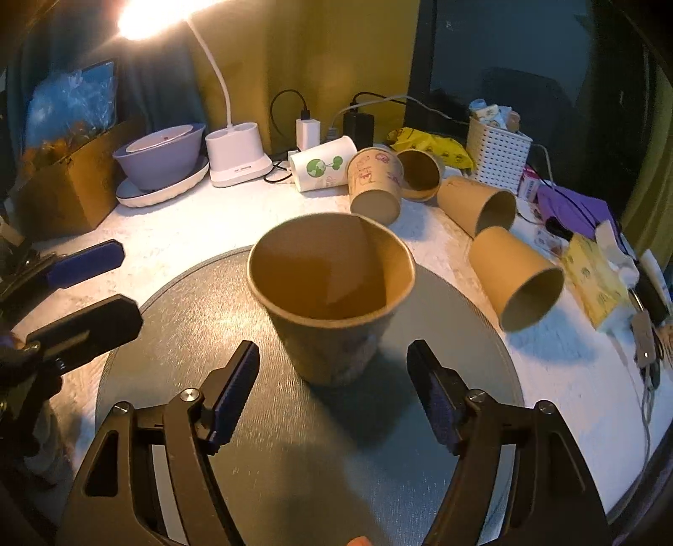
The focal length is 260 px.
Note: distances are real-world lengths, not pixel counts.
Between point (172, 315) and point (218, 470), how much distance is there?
0.426ft

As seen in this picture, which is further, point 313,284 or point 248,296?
point 248,296

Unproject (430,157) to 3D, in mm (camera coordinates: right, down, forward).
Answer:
(125, -155, 294)

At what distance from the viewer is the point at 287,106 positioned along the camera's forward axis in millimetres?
361

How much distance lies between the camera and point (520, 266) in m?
0.157

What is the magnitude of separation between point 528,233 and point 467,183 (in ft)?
0.449

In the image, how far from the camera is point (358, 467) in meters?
0.119

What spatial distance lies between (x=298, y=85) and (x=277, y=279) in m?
0.376

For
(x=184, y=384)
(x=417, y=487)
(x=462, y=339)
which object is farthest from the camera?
(x=462, y=339)

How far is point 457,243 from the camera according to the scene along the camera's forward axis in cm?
27.2

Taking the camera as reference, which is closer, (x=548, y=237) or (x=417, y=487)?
(x=417, y=487)

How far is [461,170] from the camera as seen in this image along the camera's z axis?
39.7cm

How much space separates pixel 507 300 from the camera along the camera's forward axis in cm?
15.8

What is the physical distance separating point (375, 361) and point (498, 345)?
104 mm

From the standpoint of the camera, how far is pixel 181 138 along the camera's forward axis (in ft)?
0.943

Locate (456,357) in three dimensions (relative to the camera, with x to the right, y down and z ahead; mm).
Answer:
(89, 58, 169)

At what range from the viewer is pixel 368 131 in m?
0.373

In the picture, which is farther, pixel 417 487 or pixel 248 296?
pixel 248 296

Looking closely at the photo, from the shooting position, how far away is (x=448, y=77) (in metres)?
0.392

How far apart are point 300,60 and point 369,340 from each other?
1.409 ft

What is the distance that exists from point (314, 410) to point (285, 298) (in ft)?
0.233

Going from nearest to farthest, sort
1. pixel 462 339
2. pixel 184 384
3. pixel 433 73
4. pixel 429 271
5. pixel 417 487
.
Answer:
pixel 417 487 → pixel 184 384 → pixel 462 339 → pixel 429 271 → pixel 433 73

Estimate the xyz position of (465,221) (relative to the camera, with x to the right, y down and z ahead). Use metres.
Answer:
(0.145, -0.062, 0.258)
